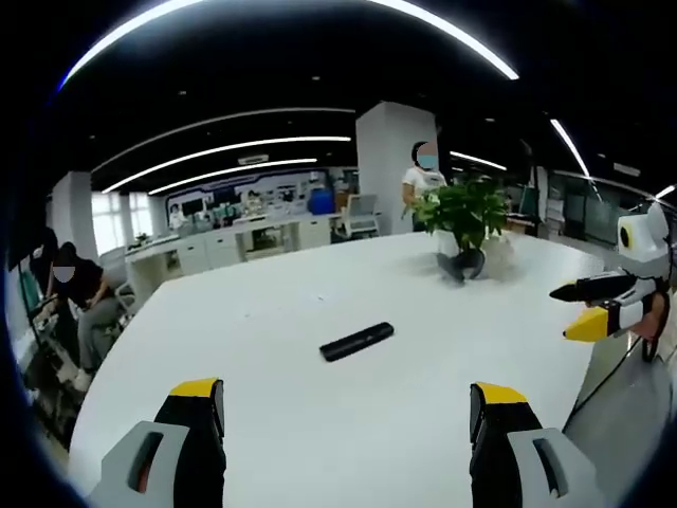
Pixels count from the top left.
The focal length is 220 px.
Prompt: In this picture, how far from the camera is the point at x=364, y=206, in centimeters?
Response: Approximately 277.5 centimetres.

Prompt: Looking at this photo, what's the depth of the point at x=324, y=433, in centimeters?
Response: About 22.8 centimetres from the camera.

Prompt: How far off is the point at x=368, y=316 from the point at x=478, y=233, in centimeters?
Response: approx 45.6 centimetres

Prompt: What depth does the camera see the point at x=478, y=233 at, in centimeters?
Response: The point at x=478, y=233 sits about 62.8 centimetres away.

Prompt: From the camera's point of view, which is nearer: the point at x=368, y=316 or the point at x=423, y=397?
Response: It's the point at x=423, y=397.

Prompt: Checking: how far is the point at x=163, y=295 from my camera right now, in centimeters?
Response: It's roughly 67.8 centimetres from the lens.

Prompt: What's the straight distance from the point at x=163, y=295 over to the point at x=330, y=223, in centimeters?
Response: It's about 220.8 centimetres.

